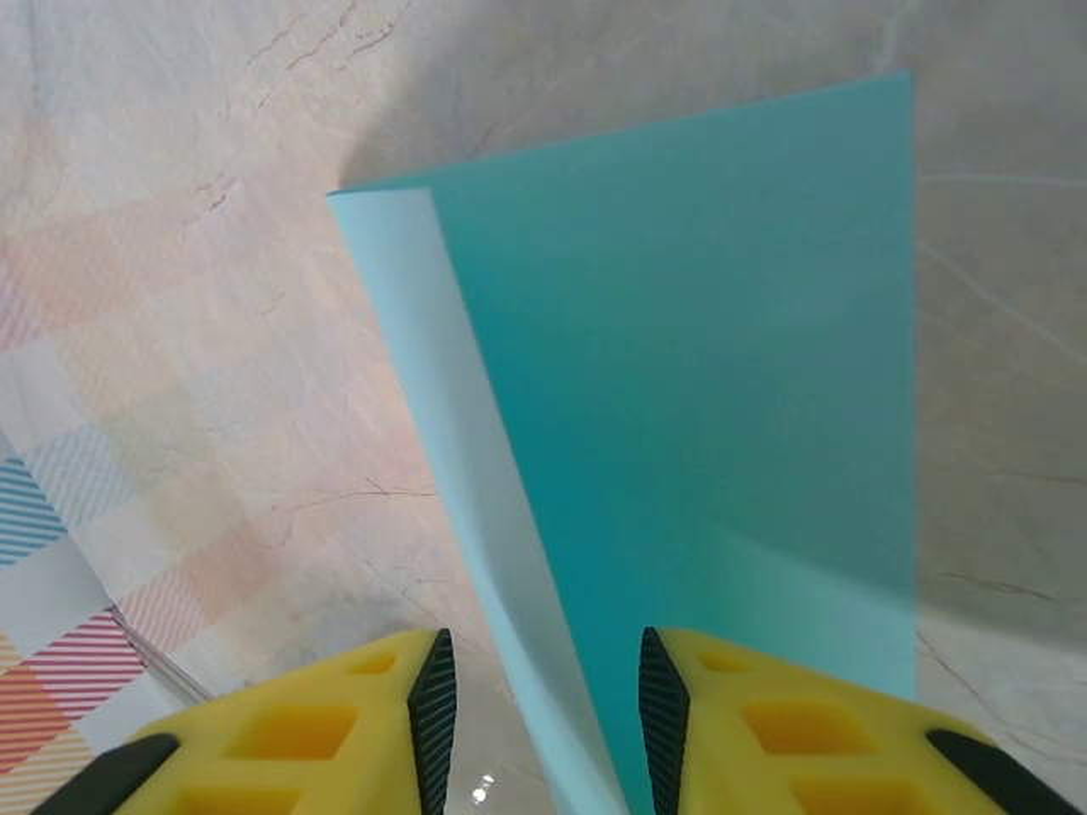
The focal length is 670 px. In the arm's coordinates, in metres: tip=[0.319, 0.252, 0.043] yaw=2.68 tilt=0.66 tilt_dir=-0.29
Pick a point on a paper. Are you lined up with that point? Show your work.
Paper: pixel (647, 326)
Spot straight below the gripper: (654, 537)
Offset right in the image ≈ -0.003 m
Offset up in the image ≈ 0.038 m
Image right, in the arm's axes = (cos(yaw), sin(yaw)) = (cos(2.68), sin(2.68)) = (-0.895, 0.445)
Image up, in the arm's axes = (-sin(yaw), cos(yaw)) = (-0.445, -0.895)
Move = offset right × image right + offset up × image up = -0.003 × (-0.895, 0.445) + 0.038 × (-0.445, -0.895) = (-0.014, -0.035) m
Goal = tip + move = (0.319, 0.252) + (-0.014, -0.035) = (0.305, 0.217) m
Length of the move = √((-0.014)² + (-0.035)²) = 0.038 m
Lined up (within 0.02 m)? 0.038 ≥ 0.02, so no
